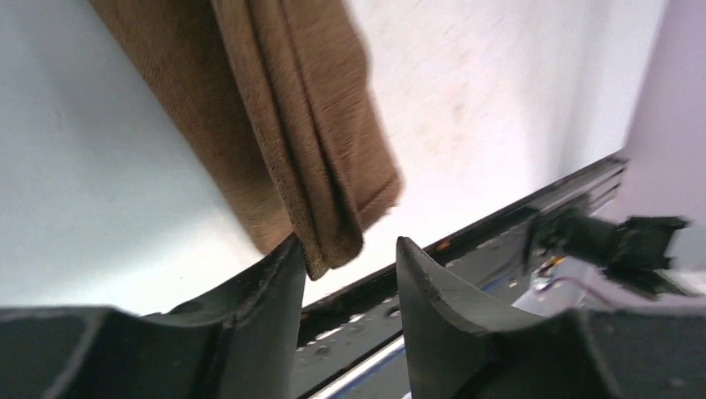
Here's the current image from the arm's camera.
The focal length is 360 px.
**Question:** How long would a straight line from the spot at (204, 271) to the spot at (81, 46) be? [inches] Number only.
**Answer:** 3.9

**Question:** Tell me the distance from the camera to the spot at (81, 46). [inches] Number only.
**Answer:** 4.5

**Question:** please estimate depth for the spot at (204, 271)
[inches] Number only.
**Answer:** 6.5

